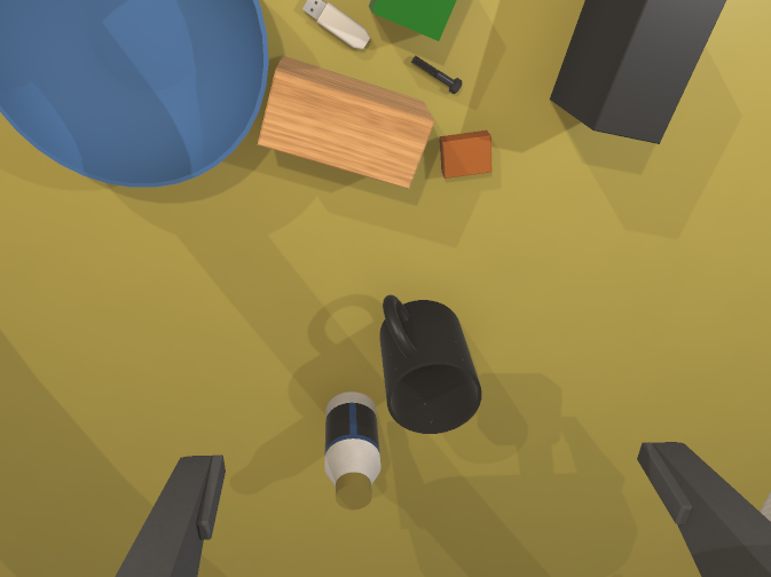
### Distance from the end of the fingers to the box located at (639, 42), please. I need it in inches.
~11.8 inches

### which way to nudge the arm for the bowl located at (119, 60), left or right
left

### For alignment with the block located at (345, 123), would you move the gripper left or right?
left

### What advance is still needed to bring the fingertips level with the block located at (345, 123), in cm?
~27.9 centimeters

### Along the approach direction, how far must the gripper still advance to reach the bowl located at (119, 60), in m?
~0.333 meters

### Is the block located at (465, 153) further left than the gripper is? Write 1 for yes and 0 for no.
0

